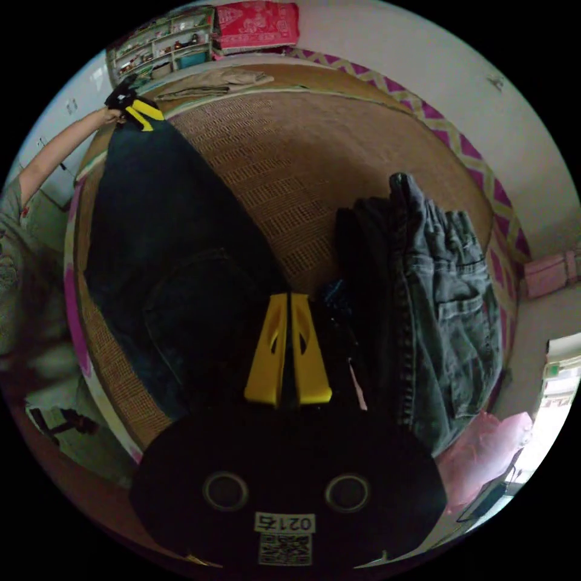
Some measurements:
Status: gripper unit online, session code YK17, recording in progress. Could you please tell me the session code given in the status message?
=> The session code is YK17.
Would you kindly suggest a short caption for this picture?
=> Handling dark trousers with yellow-tipped grippers
Measure the dark pants seen at (163, 242) to the spot at pixel (314, 211), straight line. No need to be exact.
=> 23 centimetres
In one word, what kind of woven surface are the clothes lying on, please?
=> Mat
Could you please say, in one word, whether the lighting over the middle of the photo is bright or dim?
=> Dim
